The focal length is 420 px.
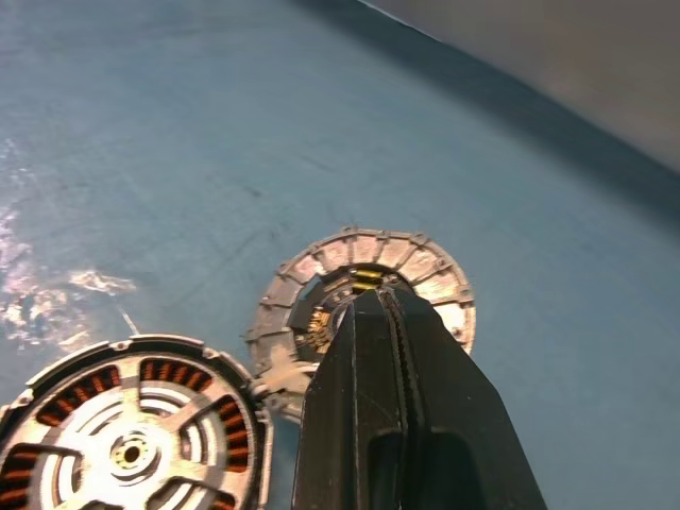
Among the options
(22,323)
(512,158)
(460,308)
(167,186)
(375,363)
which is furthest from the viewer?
(512,158)

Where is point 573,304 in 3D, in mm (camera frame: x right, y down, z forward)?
(163, 31, 286)

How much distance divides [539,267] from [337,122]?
0.697 ft

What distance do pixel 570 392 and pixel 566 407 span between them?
1.1cm

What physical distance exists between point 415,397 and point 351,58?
48.8cm

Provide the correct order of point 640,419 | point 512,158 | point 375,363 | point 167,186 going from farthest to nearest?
point 512,158
point 167,186
point 640,419
point 375,363

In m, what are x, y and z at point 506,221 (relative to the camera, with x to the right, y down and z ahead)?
(0.137, -0.030, 0.335)

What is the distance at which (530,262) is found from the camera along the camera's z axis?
0.307 metres

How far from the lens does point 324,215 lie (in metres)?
0.299

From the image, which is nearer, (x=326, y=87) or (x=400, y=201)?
(x=400, y=201)

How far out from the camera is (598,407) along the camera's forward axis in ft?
0.771

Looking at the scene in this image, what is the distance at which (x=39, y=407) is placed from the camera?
15.1 cm

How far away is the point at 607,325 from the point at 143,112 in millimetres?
381

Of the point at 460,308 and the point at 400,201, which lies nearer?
the point at 460,308

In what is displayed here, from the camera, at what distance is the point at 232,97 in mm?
382

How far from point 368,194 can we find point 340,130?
3.48 inches

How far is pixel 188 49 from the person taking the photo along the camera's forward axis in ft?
1.404

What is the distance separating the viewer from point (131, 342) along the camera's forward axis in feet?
0.567

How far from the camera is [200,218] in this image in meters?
0.274

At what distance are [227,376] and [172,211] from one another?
0.139 m

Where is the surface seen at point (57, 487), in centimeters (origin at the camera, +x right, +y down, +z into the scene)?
(-9.4, 7.7, 14.1)

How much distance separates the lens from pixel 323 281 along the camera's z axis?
7.71 inches

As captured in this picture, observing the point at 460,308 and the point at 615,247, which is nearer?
the point at 460,308
